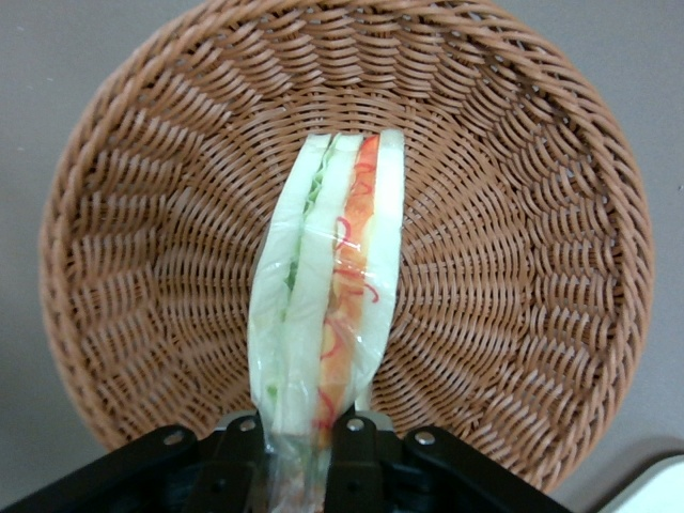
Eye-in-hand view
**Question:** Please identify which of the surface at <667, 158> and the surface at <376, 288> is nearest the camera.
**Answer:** surface at <376, 288>

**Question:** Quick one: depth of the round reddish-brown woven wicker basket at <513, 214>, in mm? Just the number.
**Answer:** 233

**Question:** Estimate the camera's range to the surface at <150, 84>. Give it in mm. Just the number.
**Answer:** 187

